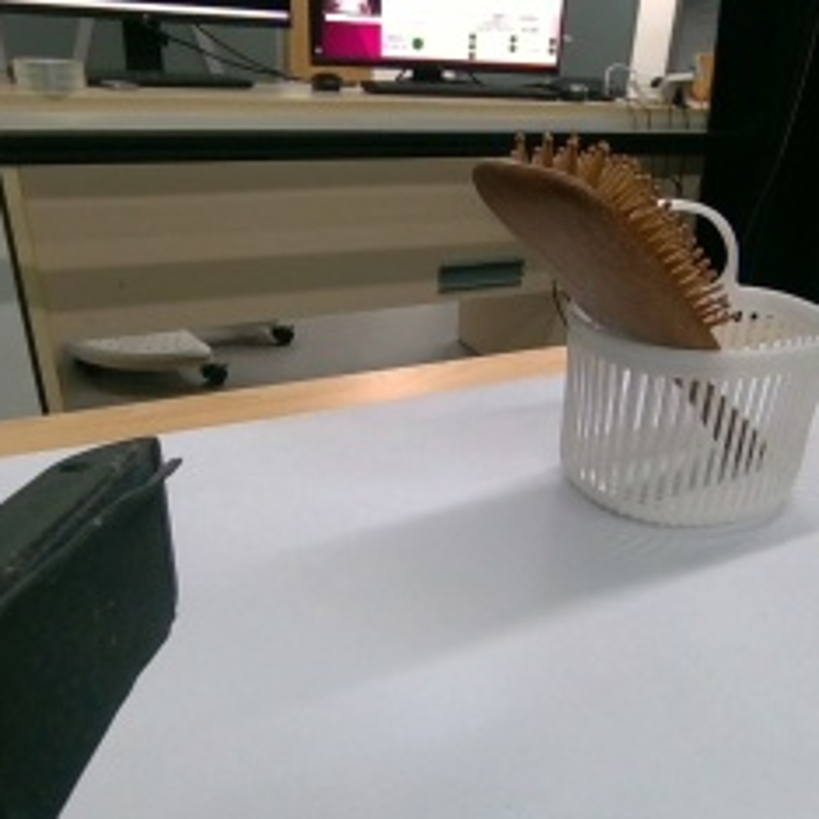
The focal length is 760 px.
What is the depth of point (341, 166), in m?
1.443
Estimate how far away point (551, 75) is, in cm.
186.2
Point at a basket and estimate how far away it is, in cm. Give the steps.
Position in the image: (684, 425)
Edges: (565, 406), (813, 406)
Apparent size = 813 − 565 = 248 px
Physical size ≈ 11.5 cm
Distance = focal length × physical size ÷ apparent size = 760 × 11.5 ÷ 248 = 35.2 cm
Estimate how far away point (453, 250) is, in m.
1.635
